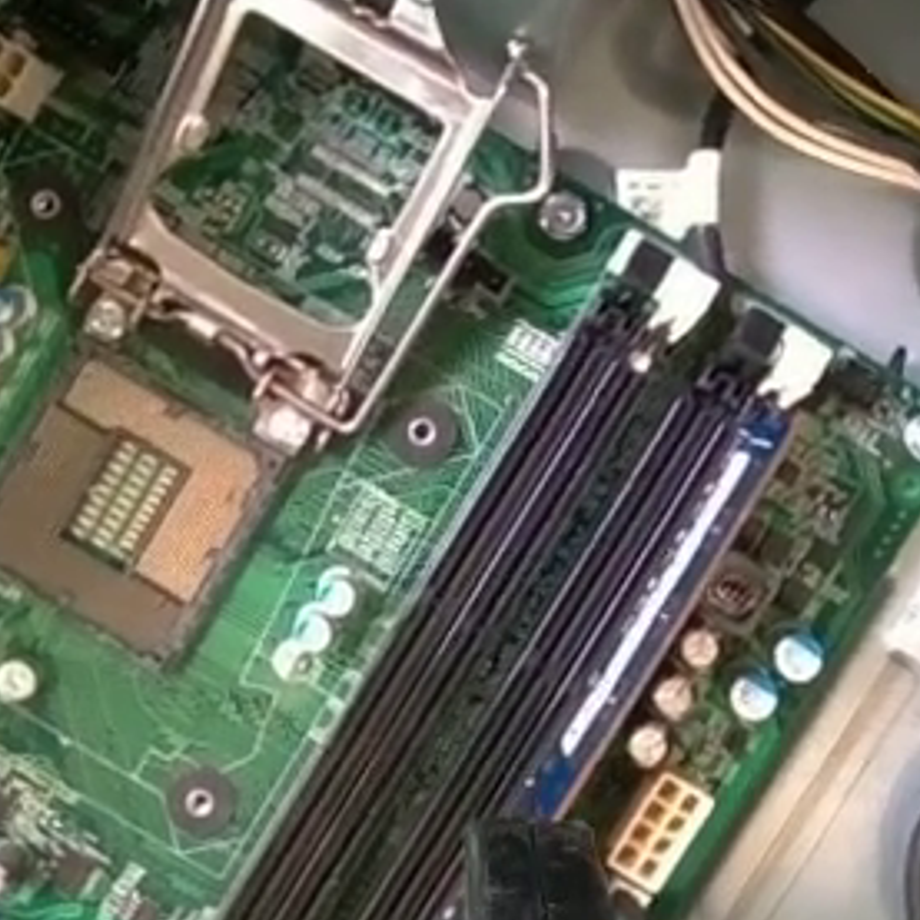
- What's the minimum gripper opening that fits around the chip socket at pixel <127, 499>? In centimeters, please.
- Around 4 cm.
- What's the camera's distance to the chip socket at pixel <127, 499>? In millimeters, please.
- Around 225 mm.
